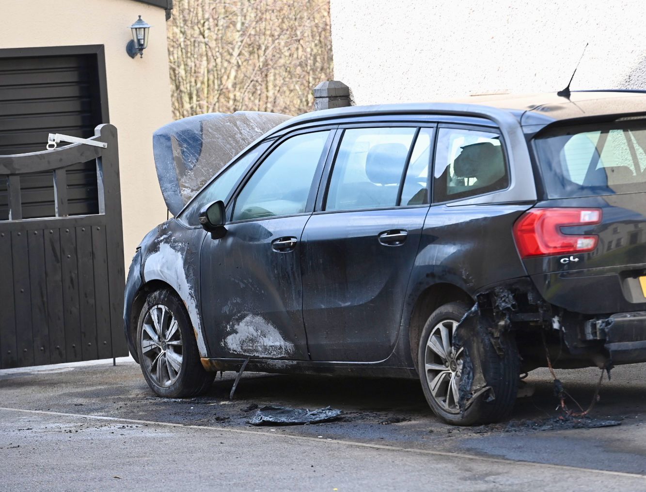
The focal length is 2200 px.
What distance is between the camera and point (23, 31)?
80.2ft

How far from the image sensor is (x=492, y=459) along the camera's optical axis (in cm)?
965

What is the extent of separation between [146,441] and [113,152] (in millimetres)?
6982

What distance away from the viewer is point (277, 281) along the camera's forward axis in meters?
12.8

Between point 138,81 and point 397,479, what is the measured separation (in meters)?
17.1

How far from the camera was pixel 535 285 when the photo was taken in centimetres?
1042

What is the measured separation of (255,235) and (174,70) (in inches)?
1322

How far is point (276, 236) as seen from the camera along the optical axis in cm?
1282

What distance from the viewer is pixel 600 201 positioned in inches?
414

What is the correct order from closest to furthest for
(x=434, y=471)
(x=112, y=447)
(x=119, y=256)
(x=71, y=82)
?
1. (x=434, y=471)
2. (x=112, y=447)
3. (x=119, y=256)
4. (x=71, y=82)

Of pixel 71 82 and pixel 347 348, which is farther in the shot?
pixel 71 82

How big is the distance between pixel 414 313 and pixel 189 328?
2948mm

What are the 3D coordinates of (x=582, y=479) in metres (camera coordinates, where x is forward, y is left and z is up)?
(8.75, -1.03, -0.93)

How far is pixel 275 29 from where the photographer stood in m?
47.6

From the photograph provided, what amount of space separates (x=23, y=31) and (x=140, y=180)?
240 cm

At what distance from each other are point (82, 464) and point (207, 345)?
3.47 m

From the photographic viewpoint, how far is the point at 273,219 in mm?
13018

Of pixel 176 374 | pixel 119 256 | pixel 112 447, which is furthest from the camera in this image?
pixel 119 256

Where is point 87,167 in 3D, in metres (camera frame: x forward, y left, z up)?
(25.23, 2.70, 0.90)

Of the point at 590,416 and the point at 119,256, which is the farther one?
the point at 119,256

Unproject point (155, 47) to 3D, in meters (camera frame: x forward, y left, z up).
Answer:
(26.21, 1.99, 2.36)

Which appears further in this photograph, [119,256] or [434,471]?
[119,256]

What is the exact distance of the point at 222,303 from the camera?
44.3 ft
